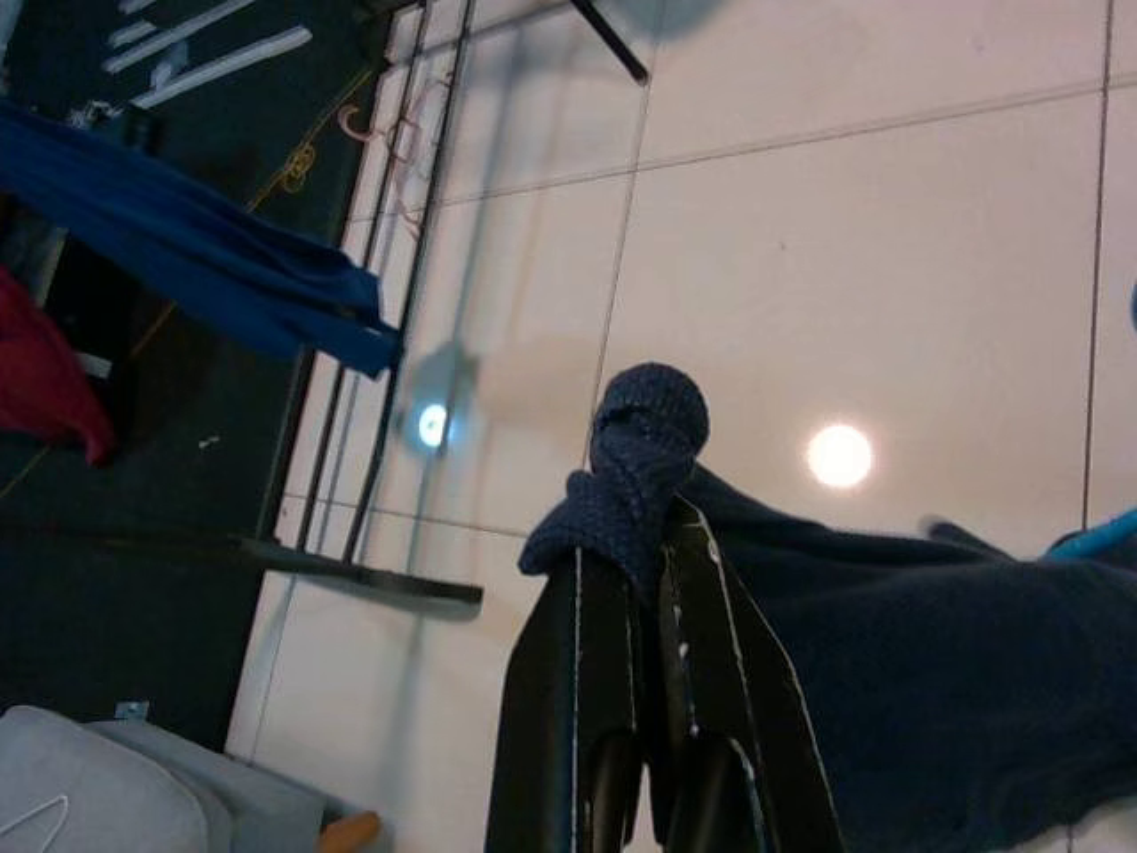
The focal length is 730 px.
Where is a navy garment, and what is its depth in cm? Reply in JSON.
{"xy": [274, 288], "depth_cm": 88.2}
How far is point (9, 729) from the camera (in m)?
1.013
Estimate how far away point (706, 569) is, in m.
0.080
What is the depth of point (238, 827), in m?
0.845
